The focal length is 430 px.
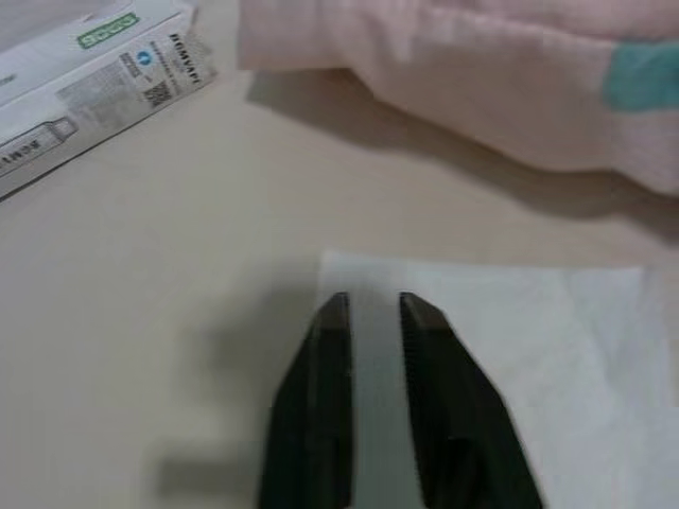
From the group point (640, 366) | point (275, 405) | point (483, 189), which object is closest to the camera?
point (275, 405)

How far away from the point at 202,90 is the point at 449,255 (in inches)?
5.39

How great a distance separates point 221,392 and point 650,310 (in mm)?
143

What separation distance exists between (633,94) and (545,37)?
1.05 inches

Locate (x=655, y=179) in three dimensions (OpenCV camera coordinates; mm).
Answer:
(95, -21, 129)

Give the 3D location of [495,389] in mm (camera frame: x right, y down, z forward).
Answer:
(27, 24, 74)

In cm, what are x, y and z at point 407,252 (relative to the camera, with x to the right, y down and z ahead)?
(2.5, 0.1, 15.9)

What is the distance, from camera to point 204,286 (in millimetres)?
155

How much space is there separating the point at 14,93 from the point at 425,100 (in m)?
0.158

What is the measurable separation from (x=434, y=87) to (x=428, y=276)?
64mm

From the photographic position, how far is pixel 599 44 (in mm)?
102

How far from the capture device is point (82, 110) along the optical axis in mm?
176

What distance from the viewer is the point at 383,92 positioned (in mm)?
148

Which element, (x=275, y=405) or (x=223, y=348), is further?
(x=223, y=348)

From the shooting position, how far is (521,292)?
0.486 ft

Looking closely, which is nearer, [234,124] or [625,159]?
[625,159]

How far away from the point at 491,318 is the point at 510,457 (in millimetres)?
87

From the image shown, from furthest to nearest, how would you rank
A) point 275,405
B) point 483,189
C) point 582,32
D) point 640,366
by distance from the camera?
point 483,189 > point 640,366 > point 582,32 > point 275,405

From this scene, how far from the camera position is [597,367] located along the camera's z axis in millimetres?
132

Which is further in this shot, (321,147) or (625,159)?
(321,147)

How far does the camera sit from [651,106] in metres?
0.108

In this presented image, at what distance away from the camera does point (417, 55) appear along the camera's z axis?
12.7cm

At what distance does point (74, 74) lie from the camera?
17.3 centimetres
